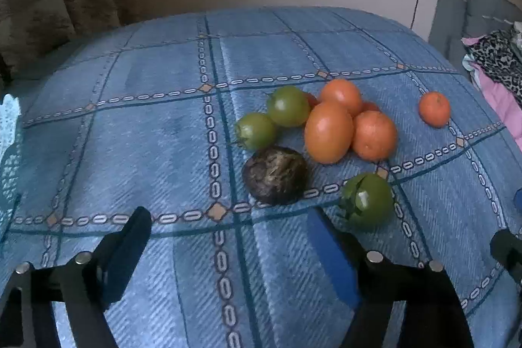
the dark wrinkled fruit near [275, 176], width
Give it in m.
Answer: 0.04
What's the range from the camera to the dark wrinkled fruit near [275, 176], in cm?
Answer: 13
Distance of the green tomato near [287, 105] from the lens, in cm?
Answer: 15
